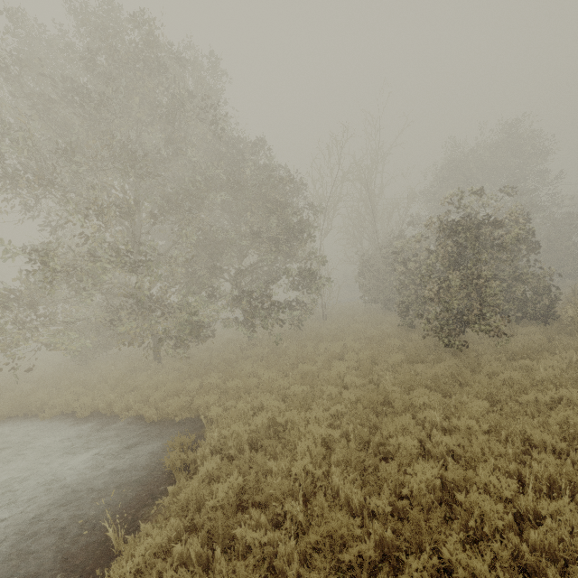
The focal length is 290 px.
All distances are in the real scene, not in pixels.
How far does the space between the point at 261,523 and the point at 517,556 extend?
128 inches

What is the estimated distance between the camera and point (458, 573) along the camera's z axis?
3037 mm

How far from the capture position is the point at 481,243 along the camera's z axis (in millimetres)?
10578

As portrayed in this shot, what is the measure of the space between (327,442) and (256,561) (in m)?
2.94

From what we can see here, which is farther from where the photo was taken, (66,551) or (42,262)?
(42,262)

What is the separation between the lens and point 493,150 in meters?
23.0

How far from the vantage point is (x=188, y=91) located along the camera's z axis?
1138 centimetres

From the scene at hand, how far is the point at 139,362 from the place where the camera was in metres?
14.7

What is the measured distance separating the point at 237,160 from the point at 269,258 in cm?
499

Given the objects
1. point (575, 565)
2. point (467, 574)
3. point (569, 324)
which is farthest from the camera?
point (569, 324)

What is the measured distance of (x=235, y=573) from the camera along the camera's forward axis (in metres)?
3.62

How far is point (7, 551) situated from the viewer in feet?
15.6

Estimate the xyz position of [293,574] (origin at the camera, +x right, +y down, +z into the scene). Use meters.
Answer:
(0.06, 3.51, 3.54)

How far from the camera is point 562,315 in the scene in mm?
11875

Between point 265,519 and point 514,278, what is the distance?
13561mm

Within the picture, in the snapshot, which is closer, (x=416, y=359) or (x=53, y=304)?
(x=416, y=359)

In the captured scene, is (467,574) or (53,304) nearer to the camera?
(467,574)

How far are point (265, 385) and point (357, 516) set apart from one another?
523 centimetres

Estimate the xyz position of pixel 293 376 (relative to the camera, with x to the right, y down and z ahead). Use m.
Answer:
(0.15, 3.14, 10.42)

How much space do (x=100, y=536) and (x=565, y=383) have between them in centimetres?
973

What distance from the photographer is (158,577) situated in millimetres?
3625

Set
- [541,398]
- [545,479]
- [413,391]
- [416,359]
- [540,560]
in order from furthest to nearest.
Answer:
[416,359]
[413,391]
[541,398]
[545,479]
[540,560]

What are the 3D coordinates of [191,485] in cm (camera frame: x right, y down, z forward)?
(-164, 328, 483)
